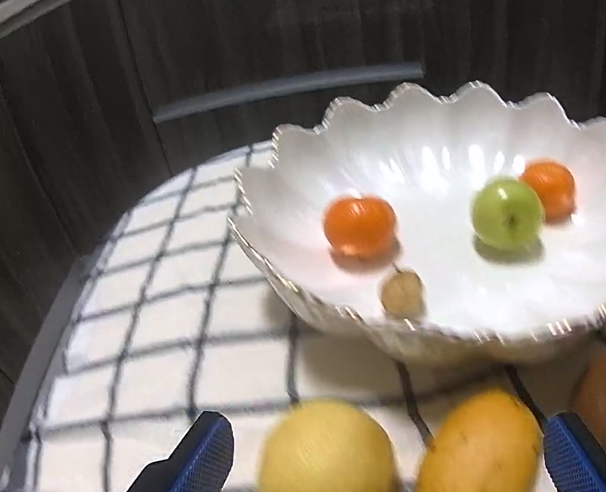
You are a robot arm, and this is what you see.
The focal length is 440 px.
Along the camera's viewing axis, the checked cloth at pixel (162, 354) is 27.5 cm out.
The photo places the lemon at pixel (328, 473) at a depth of 14.6 cm.
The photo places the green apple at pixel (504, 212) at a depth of 25.3 cm.
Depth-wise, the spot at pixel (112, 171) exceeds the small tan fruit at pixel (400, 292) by 77.9 cm.
